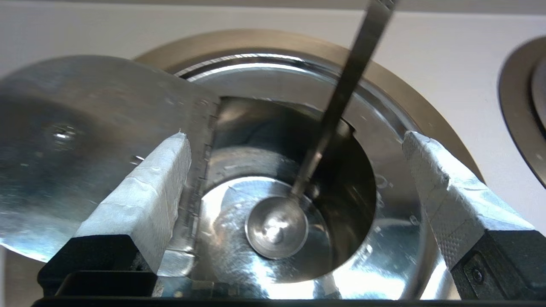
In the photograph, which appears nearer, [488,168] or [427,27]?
[488,168]

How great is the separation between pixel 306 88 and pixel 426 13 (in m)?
0.198

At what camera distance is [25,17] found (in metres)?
0.258

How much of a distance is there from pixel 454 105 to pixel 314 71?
0.135 meters

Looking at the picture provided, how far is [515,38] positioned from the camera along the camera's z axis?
1.032 ft

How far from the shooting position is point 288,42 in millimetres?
267

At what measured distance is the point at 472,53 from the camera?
0.295 metres

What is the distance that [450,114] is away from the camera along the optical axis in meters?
0.250

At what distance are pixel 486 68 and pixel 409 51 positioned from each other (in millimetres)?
80

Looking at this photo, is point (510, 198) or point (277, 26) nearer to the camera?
point (510, 198)

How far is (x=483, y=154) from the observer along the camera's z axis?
0.227 meters

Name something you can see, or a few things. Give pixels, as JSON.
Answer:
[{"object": "ladle bowl", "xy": [276, 227]}, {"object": "stainless lid", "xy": [85, 141]}]

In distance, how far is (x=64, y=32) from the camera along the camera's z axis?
255 millimetres

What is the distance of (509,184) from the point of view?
0.697ft

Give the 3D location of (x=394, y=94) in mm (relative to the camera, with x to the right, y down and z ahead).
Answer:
(107, -56, 243)

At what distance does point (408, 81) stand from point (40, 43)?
0.341m

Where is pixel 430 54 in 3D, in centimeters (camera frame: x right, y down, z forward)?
(16.6, -10.9, 29.1)
